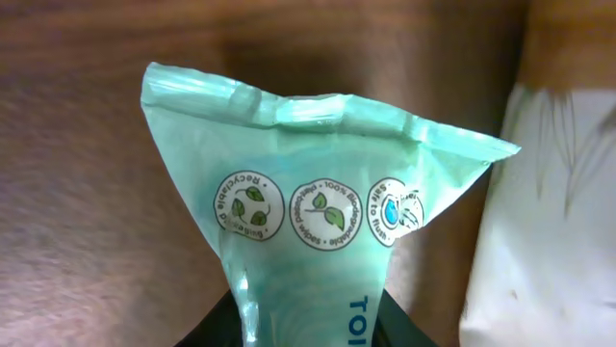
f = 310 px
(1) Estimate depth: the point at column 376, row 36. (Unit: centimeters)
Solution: About 9.5 centimeters from the camera.
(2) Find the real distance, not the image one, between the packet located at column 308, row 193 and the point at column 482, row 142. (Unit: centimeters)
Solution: Best guess: 6.0 centimeters.
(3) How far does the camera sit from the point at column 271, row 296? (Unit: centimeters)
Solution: Somewhere near 6.8 centimeters.
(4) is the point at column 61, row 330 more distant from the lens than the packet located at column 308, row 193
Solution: Yes
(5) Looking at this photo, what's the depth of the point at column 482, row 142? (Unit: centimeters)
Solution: 9.5 centimeters, roughly.
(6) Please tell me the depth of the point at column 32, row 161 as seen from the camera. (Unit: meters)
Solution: 0.084 meters or so.
